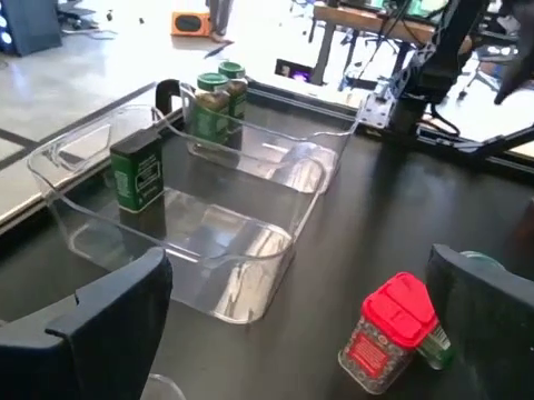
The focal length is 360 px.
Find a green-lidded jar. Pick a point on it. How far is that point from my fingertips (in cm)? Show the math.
Where the fingertips would meet: pixel (299, 266), depth ≈ 11.0 cm
Green-lidded jar: pixel (209, 112), depth ≈ 52.5 cm
Forward = object depth − fingertip depth = 52.5 − 11.0 = 41.5 cm
Right of the fingertips ≈ -9.2 cm
Down from the fingertips ≈ -15.2 cm
Straight-line distance = √(forward² + right² + down²) = √(41.5² + (-9.2)² + (-15.2)²) = 45.1 cm
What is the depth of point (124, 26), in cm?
384.2
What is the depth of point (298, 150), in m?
0.604
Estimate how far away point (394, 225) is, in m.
0.485
